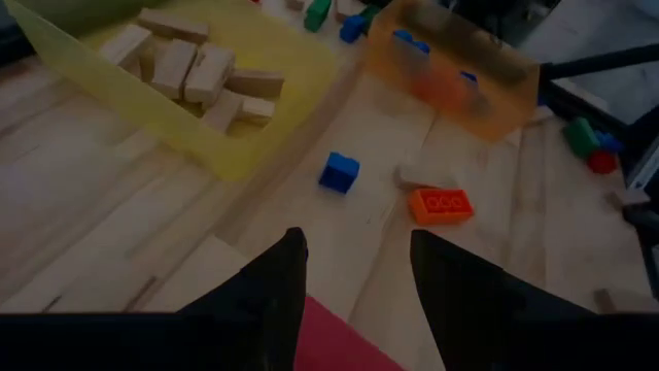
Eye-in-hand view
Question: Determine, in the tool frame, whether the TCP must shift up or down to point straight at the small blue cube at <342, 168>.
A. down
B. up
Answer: A.

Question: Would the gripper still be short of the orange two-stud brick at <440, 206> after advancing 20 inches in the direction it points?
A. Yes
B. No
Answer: B.

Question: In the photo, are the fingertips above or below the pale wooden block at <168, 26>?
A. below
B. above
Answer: A.

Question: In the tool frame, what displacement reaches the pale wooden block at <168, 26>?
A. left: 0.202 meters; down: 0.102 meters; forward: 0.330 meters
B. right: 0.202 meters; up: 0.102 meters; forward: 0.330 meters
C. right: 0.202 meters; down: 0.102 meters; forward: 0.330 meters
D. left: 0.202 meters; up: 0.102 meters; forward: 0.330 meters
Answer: D.

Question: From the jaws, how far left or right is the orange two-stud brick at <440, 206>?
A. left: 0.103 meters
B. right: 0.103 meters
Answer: B.

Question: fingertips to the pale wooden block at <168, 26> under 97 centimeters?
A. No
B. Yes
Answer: B.

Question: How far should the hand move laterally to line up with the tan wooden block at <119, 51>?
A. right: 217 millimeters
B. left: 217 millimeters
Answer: B.

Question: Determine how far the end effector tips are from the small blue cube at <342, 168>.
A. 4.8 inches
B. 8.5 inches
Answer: B.

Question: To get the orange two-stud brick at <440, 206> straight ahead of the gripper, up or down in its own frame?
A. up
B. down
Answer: B.

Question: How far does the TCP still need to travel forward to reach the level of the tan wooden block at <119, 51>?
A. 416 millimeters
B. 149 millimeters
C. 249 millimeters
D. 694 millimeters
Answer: C.

